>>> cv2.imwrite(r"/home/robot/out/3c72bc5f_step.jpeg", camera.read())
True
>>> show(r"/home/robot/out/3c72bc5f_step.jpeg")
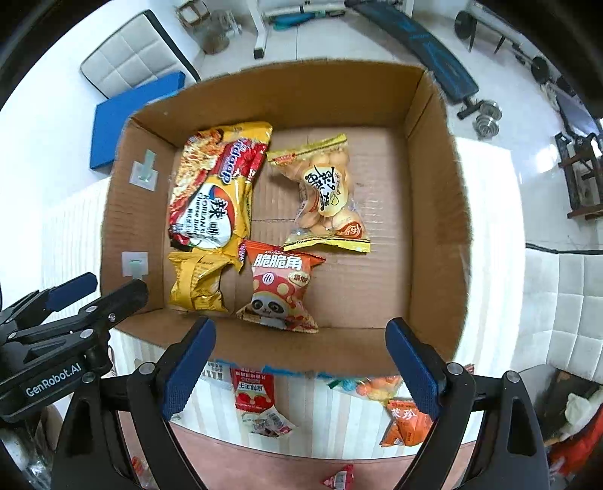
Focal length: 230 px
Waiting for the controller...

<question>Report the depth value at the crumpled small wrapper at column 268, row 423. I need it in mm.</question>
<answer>Approx. 231mm.</answer>
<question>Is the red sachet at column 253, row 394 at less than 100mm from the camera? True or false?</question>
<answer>False.</answer>
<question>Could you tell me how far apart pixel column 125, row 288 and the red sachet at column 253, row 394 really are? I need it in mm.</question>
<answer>Approx. 223mm.</answer>
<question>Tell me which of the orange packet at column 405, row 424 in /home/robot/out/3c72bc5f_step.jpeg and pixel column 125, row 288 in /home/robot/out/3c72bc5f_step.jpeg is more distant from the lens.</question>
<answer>The orange packet at column 405, row 424 in /home/robot/out/3c72bc5f_step.jpeg.</answer>
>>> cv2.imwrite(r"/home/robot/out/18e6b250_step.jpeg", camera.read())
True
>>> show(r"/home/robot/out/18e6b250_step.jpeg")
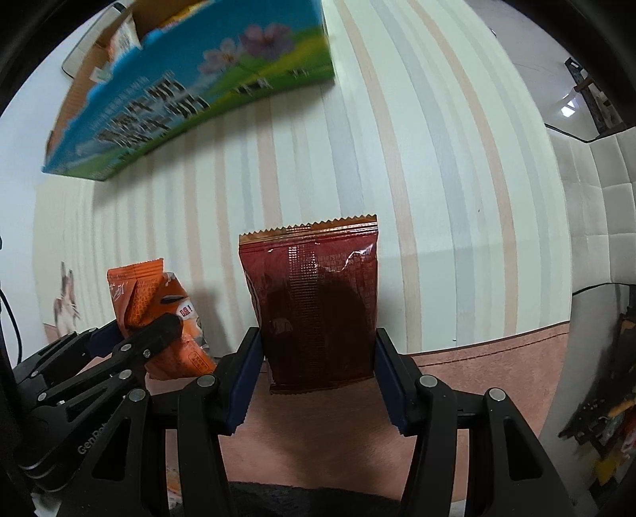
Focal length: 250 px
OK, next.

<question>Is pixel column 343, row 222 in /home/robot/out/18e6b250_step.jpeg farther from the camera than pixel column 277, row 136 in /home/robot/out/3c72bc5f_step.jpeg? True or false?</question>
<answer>False.</answer>
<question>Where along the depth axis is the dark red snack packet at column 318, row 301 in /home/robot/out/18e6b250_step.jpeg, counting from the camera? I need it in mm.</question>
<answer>Approx. 105mm.</answer>
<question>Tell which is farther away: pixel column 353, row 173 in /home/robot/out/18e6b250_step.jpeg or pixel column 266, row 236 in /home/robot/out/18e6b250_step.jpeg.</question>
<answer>Pixel column 353, row 173 in /home/robot/out/18e6b250_step.jpeg.</answer>
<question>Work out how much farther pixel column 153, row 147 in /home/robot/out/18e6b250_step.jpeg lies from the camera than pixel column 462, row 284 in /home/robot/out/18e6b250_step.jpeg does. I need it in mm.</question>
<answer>Approx. 60mm.</answer>
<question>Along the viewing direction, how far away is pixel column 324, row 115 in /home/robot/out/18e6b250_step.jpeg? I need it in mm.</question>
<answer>Approx. 167mm.</answer>
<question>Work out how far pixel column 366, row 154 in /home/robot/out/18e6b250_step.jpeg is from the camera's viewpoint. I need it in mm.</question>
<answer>Approx. 163mm.</answer>
